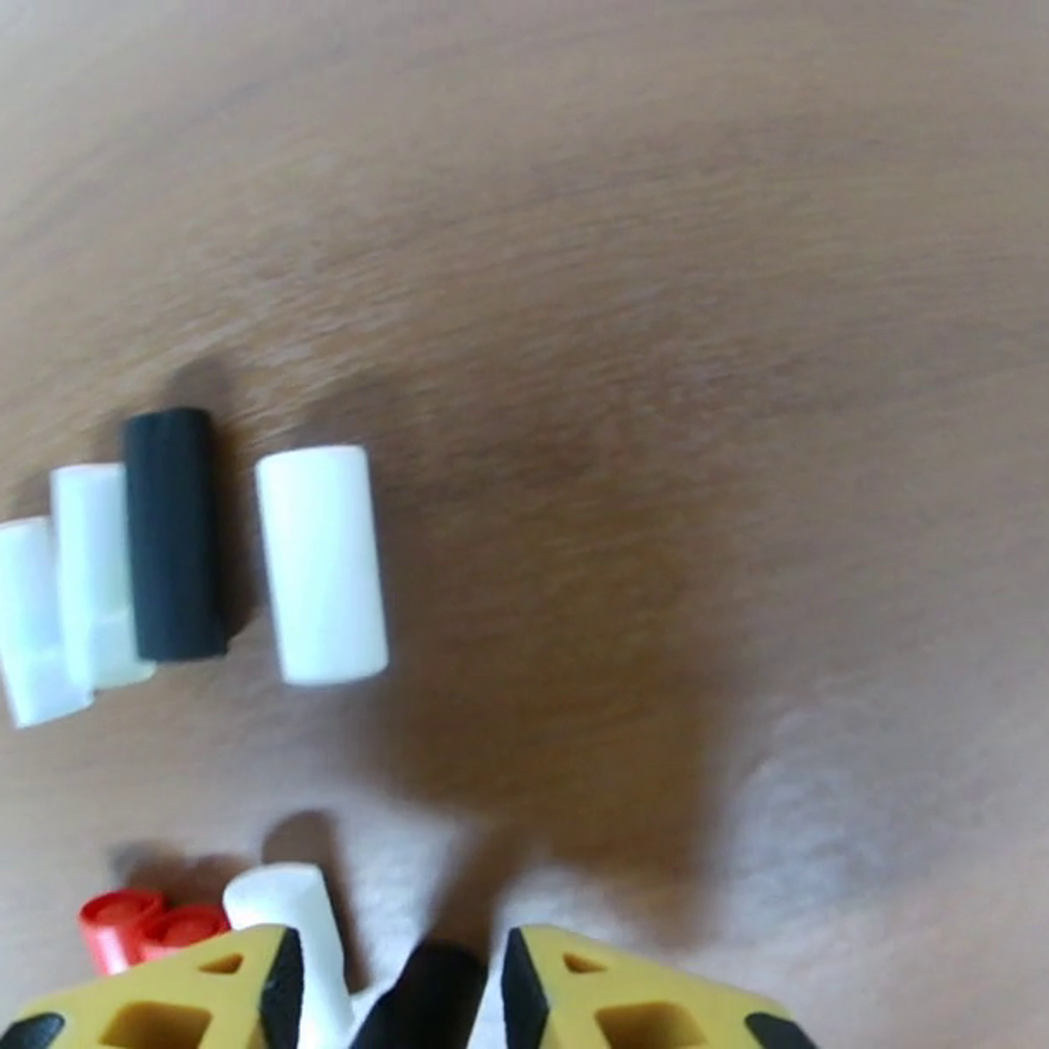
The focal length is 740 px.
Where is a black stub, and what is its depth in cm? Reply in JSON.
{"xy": [168, 445], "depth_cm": 10.4}
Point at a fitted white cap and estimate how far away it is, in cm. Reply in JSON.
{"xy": [14, 554], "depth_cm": 11.6}
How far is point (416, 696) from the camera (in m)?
0.110
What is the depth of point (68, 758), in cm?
13.0
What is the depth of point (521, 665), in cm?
10.6
